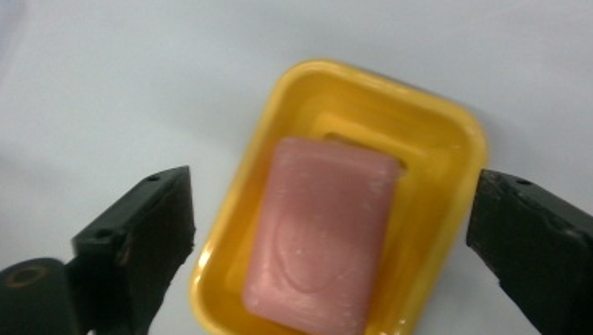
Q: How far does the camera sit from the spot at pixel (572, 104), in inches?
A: 6.4 inches.
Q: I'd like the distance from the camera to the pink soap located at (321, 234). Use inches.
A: 5.4 inches.
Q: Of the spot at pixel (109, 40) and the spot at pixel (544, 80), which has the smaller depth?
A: The spot at pixel (544, 80).
